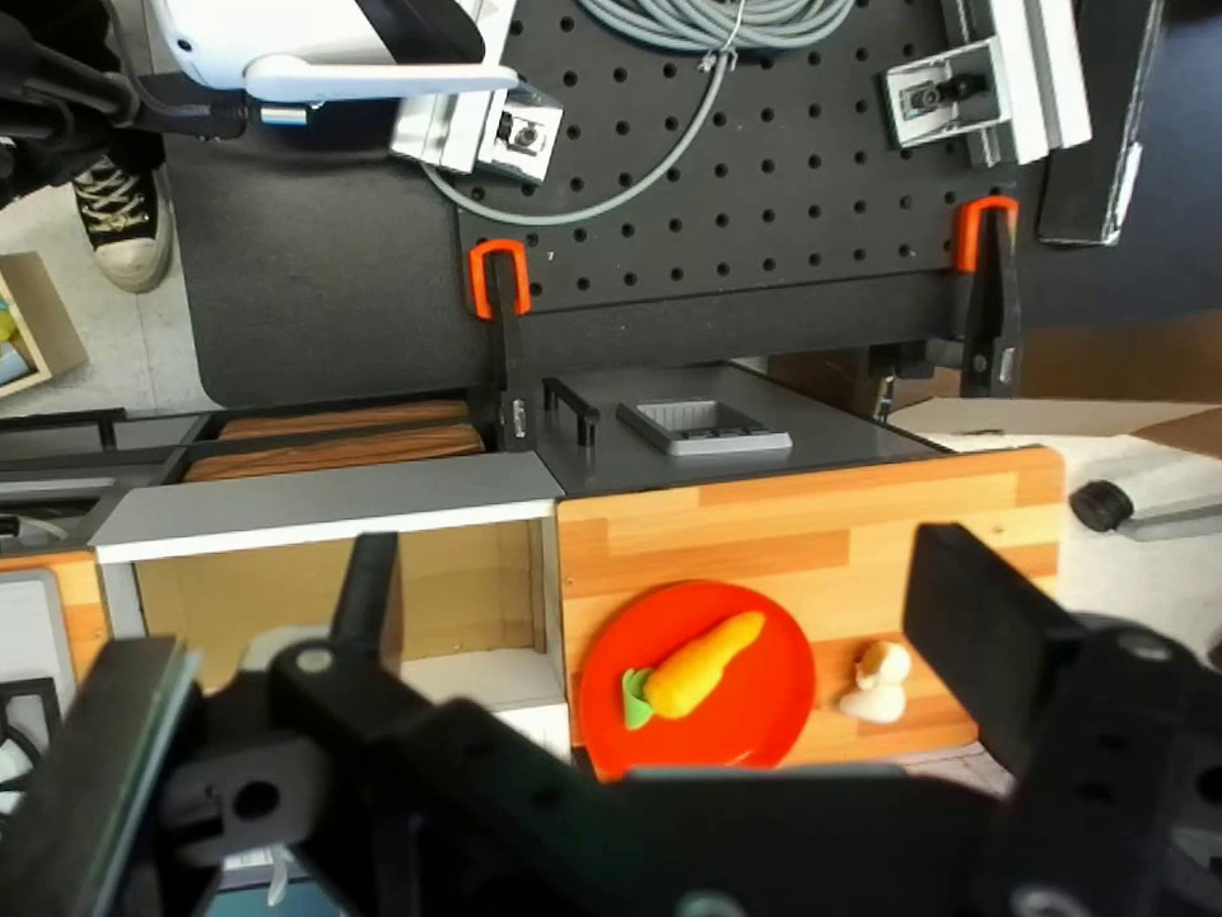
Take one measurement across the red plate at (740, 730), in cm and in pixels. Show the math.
True size ~ 18.9 cm
Edge pixels: (578, 686), (813, 667)
Apparent size = sqrt((813 - 578)**2 + (686 - 667)**2) = 236 px
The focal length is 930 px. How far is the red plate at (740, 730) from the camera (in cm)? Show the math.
Depth = focal length * true size / apparent size = 930 * 18.9 / 236 = 74.5 cm
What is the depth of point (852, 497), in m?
0.727
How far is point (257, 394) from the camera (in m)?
0.609
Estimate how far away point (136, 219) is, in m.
1.109
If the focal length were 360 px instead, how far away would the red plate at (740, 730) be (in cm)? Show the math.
Depth = focal length * true size / apparent size = 360 * 18.9 / 236 = 28.8 cm
